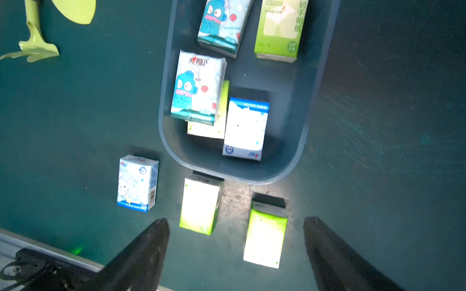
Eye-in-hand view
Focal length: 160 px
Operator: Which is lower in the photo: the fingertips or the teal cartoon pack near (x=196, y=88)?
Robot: In the photo, the fingertips appear lower than the teal cartoon pack near (x=196, y=88).
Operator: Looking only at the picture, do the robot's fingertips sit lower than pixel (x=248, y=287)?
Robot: No.
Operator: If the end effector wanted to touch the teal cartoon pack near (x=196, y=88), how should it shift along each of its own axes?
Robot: Estimate: 4.3 centimetres left, 5.2 centimetres up and 13.2 centimetres forward.
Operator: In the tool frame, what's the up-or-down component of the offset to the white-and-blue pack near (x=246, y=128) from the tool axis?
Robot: Moving 0.2 centimetres up aligns it.
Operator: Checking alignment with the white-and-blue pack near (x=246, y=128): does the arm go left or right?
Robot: I'm going with right.
